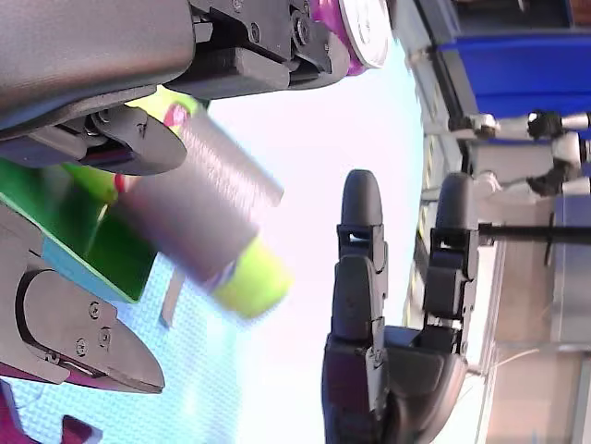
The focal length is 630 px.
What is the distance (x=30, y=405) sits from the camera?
0.844ft

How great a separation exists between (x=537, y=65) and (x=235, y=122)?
8.753 ft

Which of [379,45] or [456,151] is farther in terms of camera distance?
[456,151]

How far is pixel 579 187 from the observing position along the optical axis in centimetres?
185.9

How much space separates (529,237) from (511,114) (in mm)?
914

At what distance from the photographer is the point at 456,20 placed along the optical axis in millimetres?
2628

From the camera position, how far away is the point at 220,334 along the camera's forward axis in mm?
395

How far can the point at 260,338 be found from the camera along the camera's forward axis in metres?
0.44

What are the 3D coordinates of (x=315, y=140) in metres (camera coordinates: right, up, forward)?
(0.059, 0.095, 0.518)

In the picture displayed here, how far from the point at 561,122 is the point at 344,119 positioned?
1.65 meters

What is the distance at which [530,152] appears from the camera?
2.81 meters

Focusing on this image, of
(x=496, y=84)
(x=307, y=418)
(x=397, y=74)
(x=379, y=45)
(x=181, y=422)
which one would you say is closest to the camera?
(x=379, y=45)

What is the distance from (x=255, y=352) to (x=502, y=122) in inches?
77.89

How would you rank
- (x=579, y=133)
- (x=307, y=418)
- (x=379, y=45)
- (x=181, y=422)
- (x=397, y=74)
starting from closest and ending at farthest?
1. (x=379, y=45)
2. (x=181, y=422)
3. (x=307, y=418)
4. (x=397, y=74)
5. (x=579, y=133)

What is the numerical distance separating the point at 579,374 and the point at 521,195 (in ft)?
2.87

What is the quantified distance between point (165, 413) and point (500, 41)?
2497 millimetres

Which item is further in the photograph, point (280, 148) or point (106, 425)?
point (280, 148)

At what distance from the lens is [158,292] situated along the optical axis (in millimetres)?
344

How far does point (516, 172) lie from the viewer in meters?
2.82

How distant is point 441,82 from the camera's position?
106.26 inches

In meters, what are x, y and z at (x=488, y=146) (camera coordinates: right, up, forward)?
(1.249, 0.549, 2.955)

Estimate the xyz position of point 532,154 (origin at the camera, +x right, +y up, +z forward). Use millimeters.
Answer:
(1447, 496, 2800)

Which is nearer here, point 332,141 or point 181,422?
point 181,422
